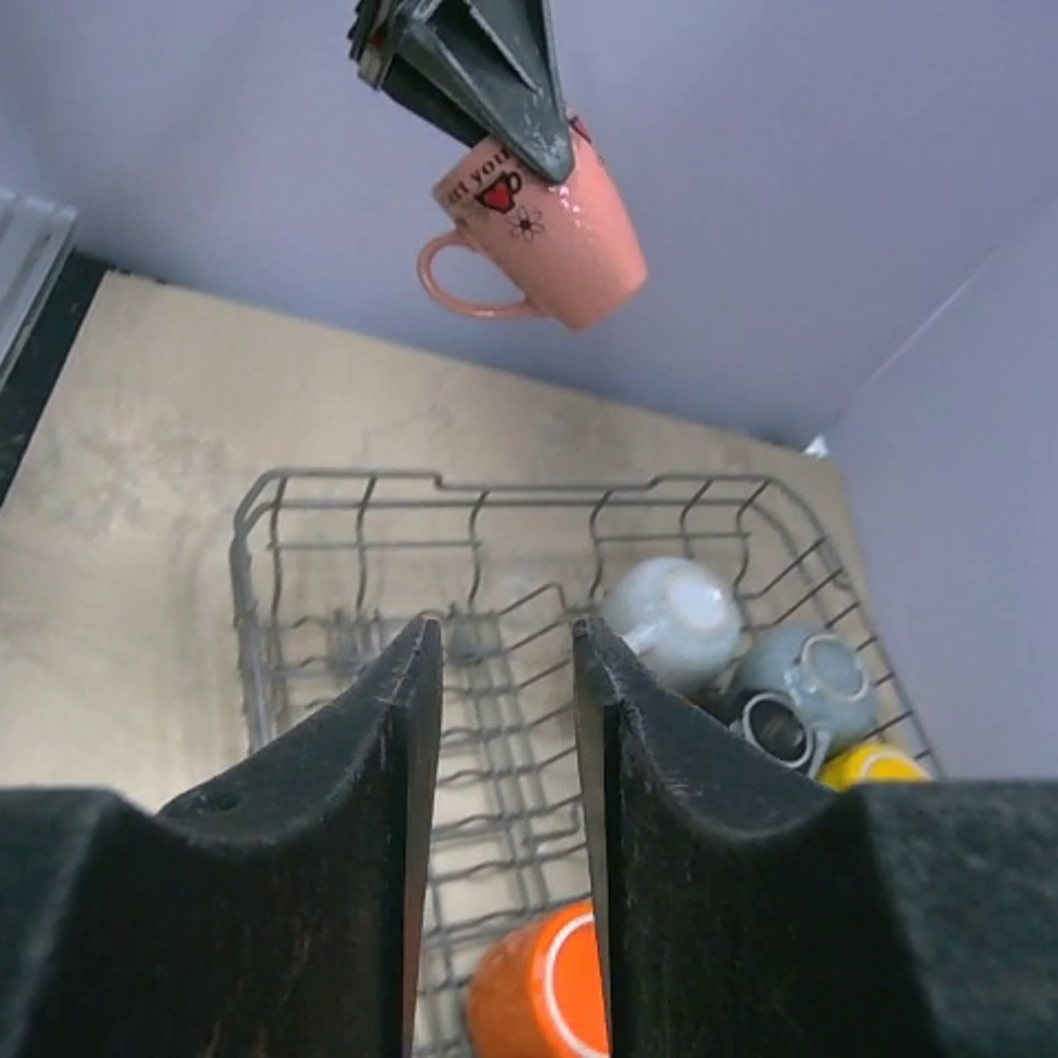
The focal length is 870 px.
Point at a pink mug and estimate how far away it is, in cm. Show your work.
Location: (565, 241)
Edge pixels: (480, 144), (554, 317)
Span in the image = sqrt((554 - 480)^2 + (317 - 144)^2) = 188 px
Physical span: about 8.0 cm
Distance = focal length * physical span / span in the image = 870 * 8.0 / 188 = 37.0 cm
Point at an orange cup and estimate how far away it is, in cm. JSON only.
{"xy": [534, 992], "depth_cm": 41.5}
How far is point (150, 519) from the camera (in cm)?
59.3
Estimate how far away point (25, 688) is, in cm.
50.5
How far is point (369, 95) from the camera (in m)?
0.622
